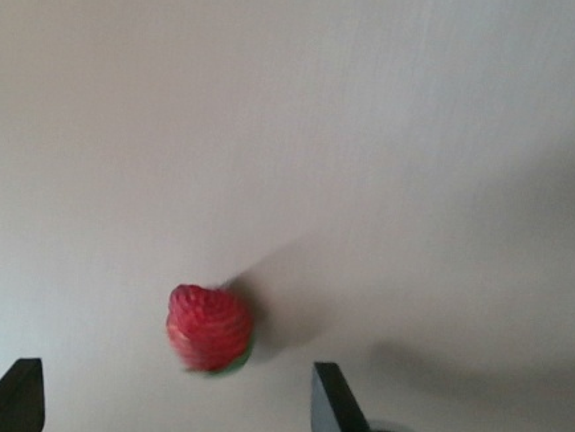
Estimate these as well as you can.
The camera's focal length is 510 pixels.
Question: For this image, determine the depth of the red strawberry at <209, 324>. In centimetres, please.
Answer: 18.9 centimetres

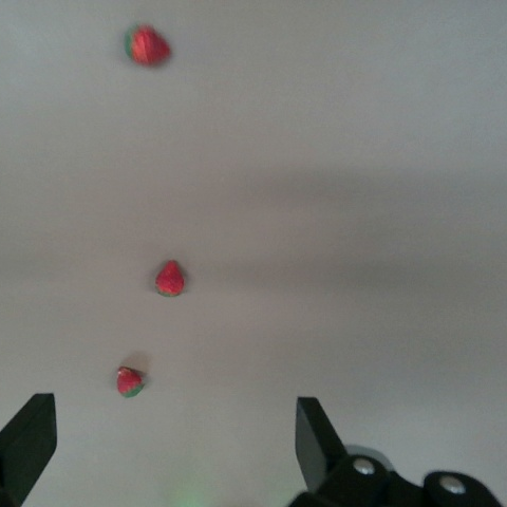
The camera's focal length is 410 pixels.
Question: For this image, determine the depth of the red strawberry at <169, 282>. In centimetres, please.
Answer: 44.7 centimetres

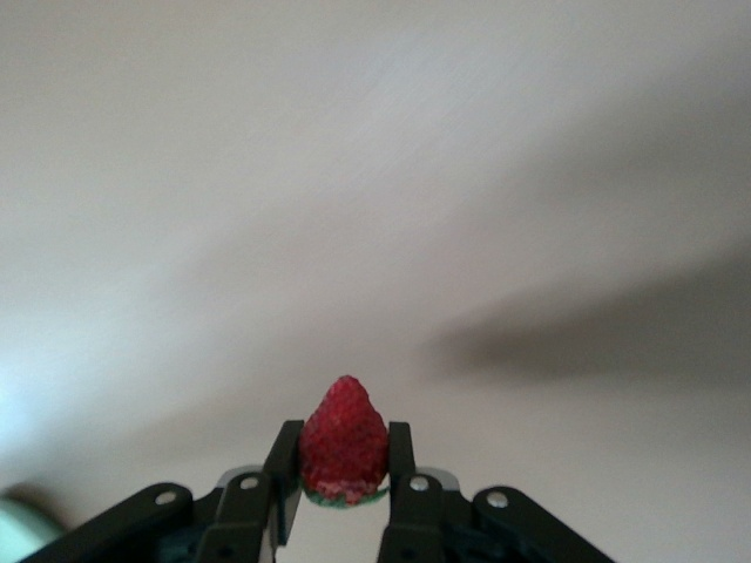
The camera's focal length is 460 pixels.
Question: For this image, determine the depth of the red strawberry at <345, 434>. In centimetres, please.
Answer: 13.6 centimetres

